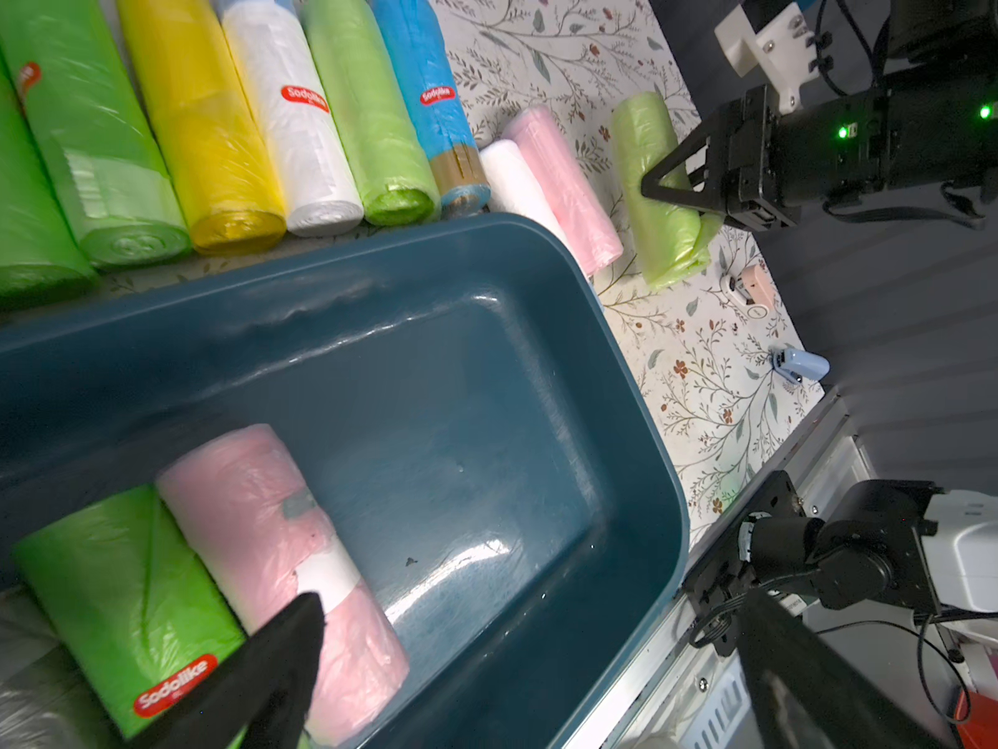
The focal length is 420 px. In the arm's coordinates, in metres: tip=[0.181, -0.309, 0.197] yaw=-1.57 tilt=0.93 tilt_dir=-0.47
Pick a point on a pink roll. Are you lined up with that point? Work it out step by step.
Pink roll: at (251, 518)
Spot straight below the gripper: (365, 559)
Offset right in the picture ≈ -0.058 m
Offset up in the picture ≈ 0.020 m
Picture right, in the arm's axes = (cos(yaw), sin(yaw)) = (cos(-1.57), sin(-1.57)) = (0.001, -1.000)
Picture up, in the arm's axes = (-sin(yaw), cos(yaw)) = (1.000, 0.001)
Move = offset right · picture right + offset up · picture up = -0.058 · (0.001, -1.000) + 0.020 · (1.000, 0.001) = (0.020, 0.058) m
Goal = tip + move = (0.181, -0.309) + (0.020, 0.058) = (0.201, -0.251) m
Distance to move = √(0.020² + 0.058²) = 0.061 m
Lined up (within 0.02 m)? 0.061 ≥ 0.02, so no
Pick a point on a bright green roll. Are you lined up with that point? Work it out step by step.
Bright green roll: at (388, 162)
Spot straight below the gripper: (365, 559)
Offset right in the picture ≈ -0.022 m, after correcting for the viewing angle (in raw pixels, the point is right of the landing spot)
Offset up in the picture ≈ 0.214 m
Picture right, in the arm's axes = (cos(yaw), sin(yaw)) = (cos(-1.57), sin(-1.57)) = (0.001, -1.000)
Picture up, in the arm's axes = (-sin(yaw), cos(yaw)) = (1.000, 0.001)
Move = offset right · picture right + offset up · picture up = -0.022 · (0.001, -1.000) + 0.214 · (1.000, 0.001) = (0.214, 0.022) m
Goal = tip + move = (0.181, -0.309) + (0.214, 0.022) = (0.395, -0.287) m
Distance to move = √(0.214² + 0.022²) = 0.215 m
Lined up (within 0.02 m)? 0.215 ≥ 0.02, so no
